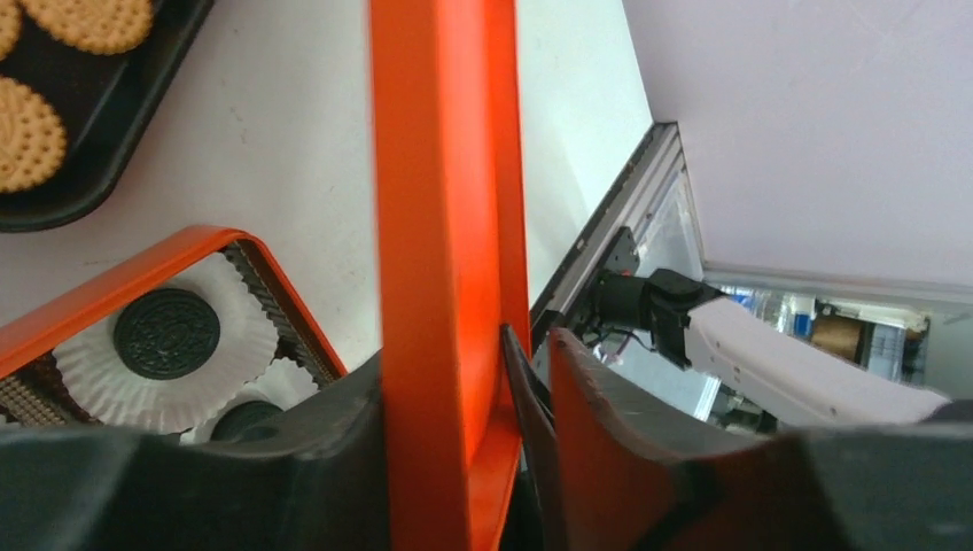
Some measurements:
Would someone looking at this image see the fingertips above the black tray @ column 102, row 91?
No
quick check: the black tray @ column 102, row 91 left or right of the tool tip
Left
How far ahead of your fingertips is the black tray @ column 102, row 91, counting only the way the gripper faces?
About 133 millimetres
